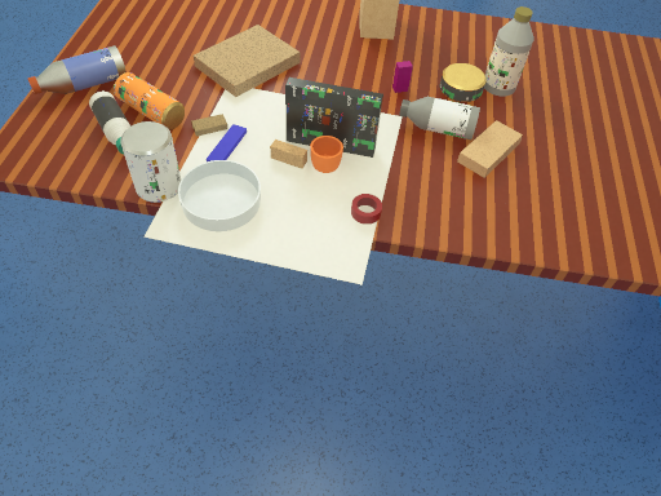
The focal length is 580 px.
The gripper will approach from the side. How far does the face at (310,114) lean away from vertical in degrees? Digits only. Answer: 0
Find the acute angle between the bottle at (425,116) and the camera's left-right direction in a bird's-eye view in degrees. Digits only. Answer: 16
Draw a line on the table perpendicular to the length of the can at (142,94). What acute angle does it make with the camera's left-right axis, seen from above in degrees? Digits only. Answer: 56
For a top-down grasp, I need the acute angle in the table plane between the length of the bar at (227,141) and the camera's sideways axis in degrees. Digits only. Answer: 68
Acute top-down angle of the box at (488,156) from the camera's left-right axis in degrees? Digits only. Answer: 48
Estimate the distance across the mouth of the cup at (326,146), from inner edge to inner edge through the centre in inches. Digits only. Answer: 2
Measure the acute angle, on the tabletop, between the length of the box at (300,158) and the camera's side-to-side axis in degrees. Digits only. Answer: 23
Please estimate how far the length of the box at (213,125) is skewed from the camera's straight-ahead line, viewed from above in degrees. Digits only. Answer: 63
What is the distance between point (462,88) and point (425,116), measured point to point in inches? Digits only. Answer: 5
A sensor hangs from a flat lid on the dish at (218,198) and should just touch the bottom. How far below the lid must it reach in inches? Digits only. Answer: 1
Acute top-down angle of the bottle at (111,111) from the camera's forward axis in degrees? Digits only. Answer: 35
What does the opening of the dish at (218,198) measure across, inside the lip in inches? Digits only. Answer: 5
